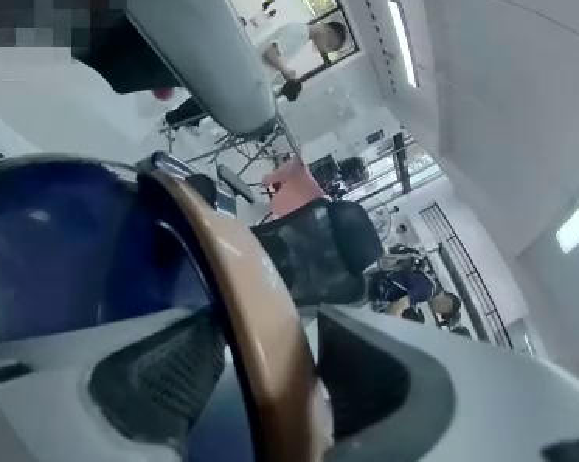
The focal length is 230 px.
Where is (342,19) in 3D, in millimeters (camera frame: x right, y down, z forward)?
(946, -3468, 2912)

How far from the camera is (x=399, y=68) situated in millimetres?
3067

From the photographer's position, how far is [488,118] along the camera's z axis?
1854 mm

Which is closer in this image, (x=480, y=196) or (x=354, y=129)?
(x=480, y=196)

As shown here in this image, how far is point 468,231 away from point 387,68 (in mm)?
5366

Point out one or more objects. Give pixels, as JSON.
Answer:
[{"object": "handle band", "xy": [255, 307]}, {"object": "blue lid", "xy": [10, 248]}]

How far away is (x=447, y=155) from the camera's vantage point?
3.161m

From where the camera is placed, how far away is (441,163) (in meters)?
3.254

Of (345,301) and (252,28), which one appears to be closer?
(345,301)

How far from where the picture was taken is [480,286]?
5.887 metres

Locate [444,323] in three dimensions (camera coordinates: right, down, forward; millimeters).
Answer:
(1666, 1042, 2288)

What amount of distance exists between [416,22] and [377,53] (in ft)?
5.661

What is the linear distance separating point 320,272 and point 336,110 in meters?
4.025

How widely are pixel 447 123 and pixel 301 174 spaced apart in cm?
220.9

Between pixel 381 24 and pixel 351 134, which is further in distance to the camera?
pixel 351 134

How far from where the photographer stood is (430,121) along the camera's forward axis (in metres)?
2.957

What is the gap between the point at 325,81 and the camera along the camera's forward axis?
3598mm

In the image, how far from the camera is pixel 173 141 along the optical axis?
201.4cm
